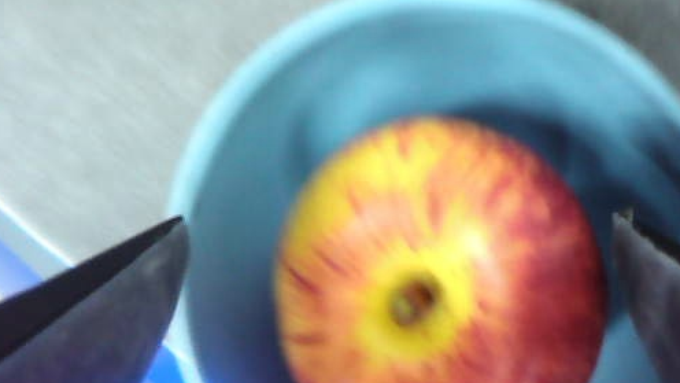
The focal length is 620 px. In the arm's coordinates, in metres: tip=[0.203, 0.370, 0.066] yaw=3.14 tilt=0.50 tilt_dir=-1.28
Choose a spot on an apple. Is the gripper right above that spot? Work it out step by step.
Apple: at (440, 287)
Spot straight below the gripper: (409, 233)
Gap right in the image ≈ 0.008 m
Gap up in the image ≈ -0.009 m
Image right, in the arm's axes = (cos(yaw), sin(yaw)) = (cos(3.14), sin(3.14)) = (-1.000, 0.002)
Image up, in the arm's axes = (-sin(yaw), cos(yaw)) = (-0.002, -1.000)
Move = gap right × image right + gap up × image up = 0.008 × (-1.000, 0.002) + (-0.009) × (-0.002, -1.000) = (-0.008, 0.009) m
New position = tip + move = (0.203, 0.370) + (-0.008, 0.009) = (0.195, 0.379) m
Length of the move = √((-0.008)² + 0.009²) = 0.012 m
Lined up (within 0.02 m)? 0.012 < 0.02, so yes
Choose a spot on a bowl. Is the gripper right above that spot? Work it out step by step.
Bowl: at (269, 109)
Spot straight below the gripper: (409, 233)
Gap right in the image ≈ -0.035 m
Gap up in the image ≈ 0.028 m
Image right, in the arm's axes = (cos(yaw), sin(yaw)) = (cos(3.14), sin(3.14)) = (-1.000, 0.002)
Image up, in the arm's axes = (-sin(yaw), cos(yaw)) = (-0.002, -1.000)
Move = gap right × image right + gap up × image up = -0.035 × (-1.000, 0.002) + 0.028 × (-0.002, -1.000) = (0.035, -0.028) m
New position = tip + move = (0.203, 0.370) + (0.035, -0.028) = (0.238, 0.342) m
Length of the move = √(0.035² + (-0.028)²) = 0.045 m
Lined up (within 0.02 m)? 0.045 ≥ 0.02, so no
